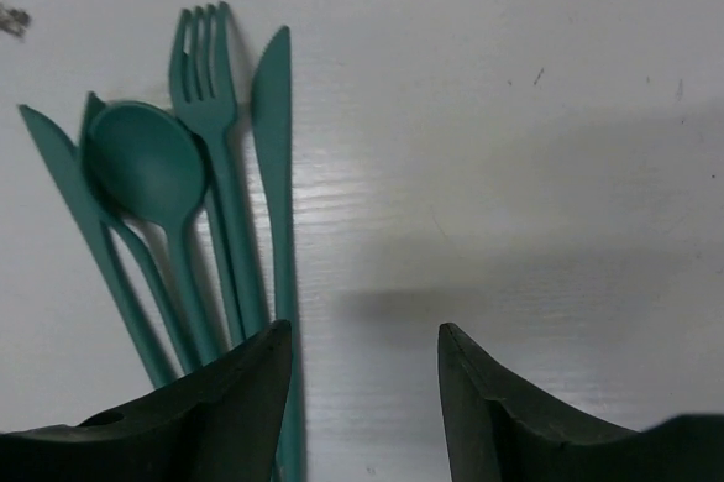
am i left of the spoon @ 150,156 no
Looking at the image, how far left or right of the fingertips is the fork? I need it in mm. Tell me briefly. Looks like 59 mm to the left.
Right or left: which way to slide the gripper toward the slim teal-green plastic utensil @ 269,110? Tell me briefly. Left.
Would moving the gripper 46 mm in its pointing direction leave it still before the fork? yes
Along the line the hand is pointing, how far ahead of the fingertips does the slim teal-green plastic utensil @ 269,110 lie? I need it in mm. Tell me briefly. 76 mm from the fingertips.
